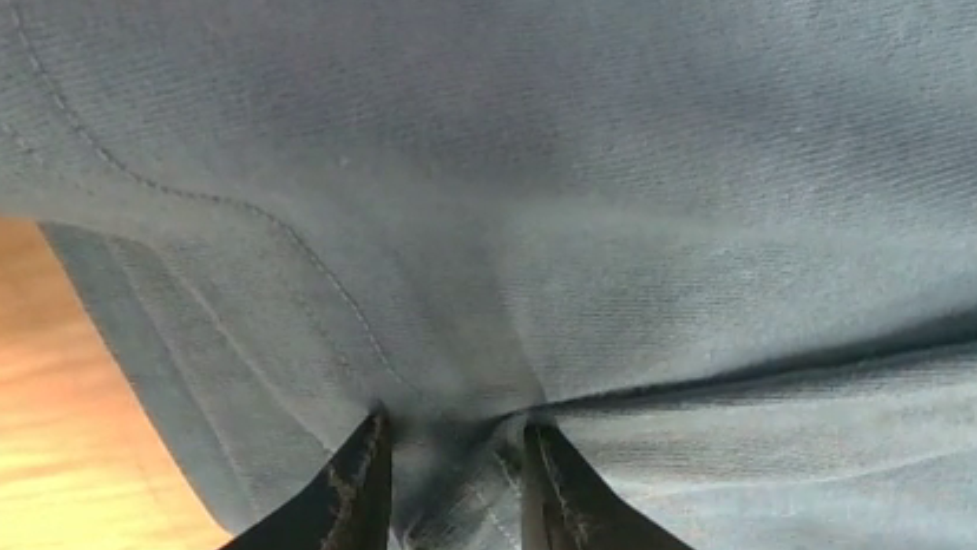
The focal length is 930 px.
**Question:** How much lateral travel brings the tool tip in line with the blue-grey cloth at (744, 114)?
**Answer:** right: 3.5 cm

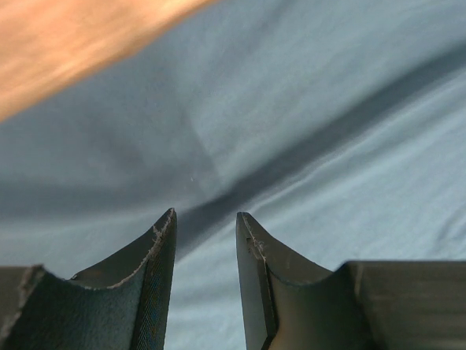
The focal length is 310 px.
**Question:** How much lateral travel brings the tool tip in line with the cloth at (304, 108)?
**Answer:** right: 5.6 cm

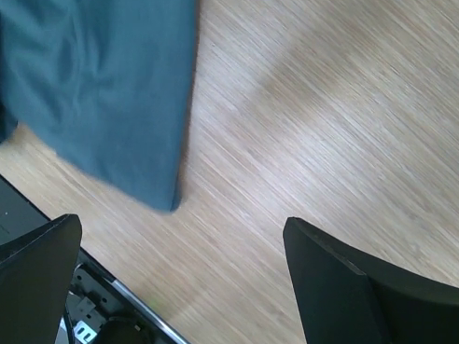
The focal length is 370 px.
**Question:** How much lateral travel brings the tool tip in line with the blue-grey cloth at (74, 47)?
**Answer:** left: 9.9 cm

